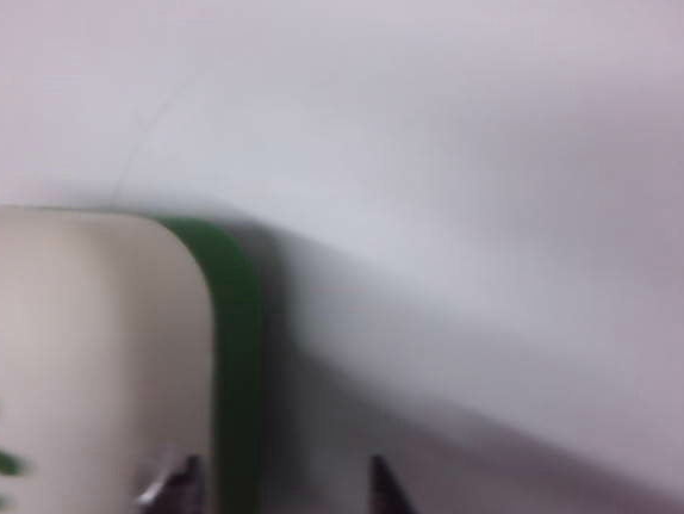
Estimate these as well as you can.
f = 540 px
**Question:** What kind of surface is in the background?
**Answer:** A plain, pale surface

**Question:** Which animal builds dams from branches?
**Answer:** The beaver

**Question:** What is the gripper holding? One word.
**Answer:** Nothing

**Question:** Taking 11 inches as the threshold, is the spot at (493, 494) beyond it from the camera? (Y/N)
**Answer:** N

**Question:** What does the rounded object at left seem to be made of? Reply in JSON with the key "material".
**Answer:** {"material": "plastic"}

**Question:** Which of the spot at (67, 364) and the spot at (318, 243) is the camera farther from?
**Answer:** spot at (318, 243)

